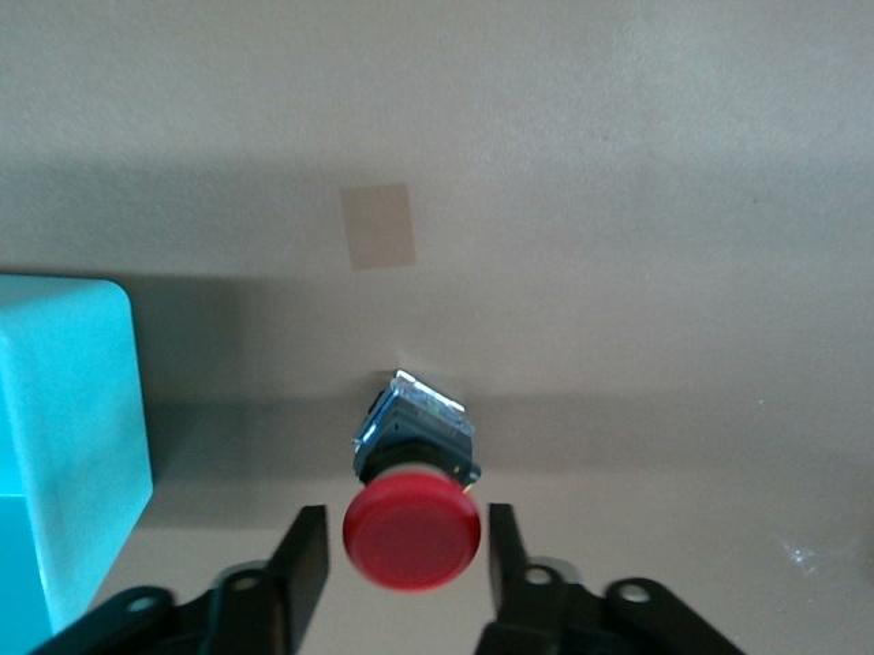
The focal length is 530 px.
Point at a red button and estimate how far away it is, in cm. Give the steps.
Position in the image: (411, 528)
Edge pixels: (343, 531), (480, 531)
Apparent span = 480 - 343 = 137 px
Actual span ≈ 3.7 cm
Distance from the camera = focal length × actual span / apparent span = 530 × 3.7 / 137 = 14.3 cm
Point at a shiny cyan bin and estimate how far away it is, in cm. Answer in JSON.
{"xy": [74, 449], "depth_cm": 15.4}
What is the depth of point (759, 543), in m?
0.245
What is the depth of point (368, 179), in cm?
18.7
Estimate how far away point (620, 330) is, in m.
0.209
